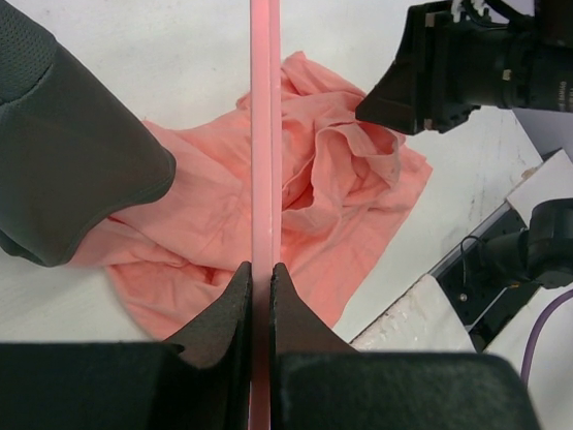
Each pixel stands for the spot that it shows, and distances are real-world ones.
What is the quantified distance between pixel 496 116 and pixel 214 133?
0.497 metres

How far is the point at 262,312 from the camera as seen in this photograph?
0.121 meters

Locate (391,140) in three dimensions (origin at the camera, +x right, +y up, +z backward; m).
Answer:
(0.113, 0.081, -0.436)

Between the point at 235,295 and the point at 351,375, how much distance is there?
0.275ft

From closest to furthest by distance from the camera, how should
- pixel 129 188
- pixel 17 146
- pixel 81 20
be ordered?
pixel 17 146, pixel 129 188, pixel 81 20

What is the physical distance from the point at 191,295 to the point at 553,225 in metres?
0.383

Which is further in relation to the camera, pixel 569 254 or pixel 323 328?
pixel 569 254

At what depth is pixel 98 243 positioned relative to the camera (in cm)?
34.1

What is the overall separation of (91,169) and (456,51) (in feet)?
0.878

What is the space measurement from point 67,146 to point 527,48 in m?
0.285

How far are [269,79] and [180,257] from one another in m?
0.253

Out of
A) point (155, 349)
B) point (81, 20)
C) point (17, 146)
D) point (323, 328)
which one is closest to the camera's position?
point (155, 349)

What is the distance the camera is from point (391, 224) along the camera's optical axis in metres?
0.496

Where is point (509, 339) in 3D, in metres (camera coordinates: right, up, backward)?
(0.296, -0.165, -0.528)

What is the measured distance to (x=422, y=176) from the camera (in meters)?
0.540

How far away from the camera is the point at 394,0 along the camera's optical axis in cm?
62.2

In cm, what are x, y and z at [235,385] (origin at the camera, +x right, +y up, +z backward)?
(-1.0, -3.3, -7.8)

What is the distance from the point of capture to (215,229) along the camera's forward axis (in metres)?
0.380

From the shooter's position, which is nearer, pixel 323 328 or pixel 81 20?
pixel 323 328

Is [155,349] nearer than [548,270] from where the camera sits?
Yes

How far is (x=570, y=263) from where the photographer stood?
0.408 metres

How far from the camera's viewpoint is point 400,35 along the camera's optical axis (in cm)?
60.4

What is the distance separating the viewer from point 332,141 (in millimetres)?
454
